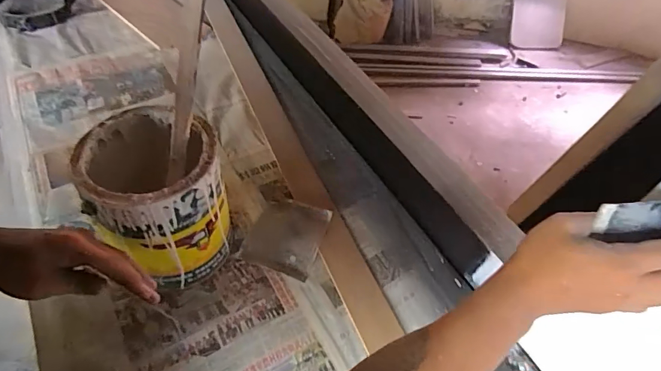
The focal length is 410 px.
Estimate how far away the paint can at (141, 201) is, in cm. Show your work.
Edge pixels: (161, 105), (161, 286)
Actual size ~ 24.5 cm
Size in the image = 286 - 105 = 181 px
Depth = focal length * actual size / size in the image = 410 * 24.5 / 181 = 55.5 cm
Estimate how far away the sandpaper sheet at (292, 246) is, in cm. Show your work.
Edge pixels: (298, 201), (272, 269)
Actual size ~ 11.7 cm
Size in the image = sqrt((298 - 272)**2 + (269 - 201)**2) = 73 px
Depth = focal length * actual size / size in the image = 410 * 11.7 / 73 = 65.7 cm
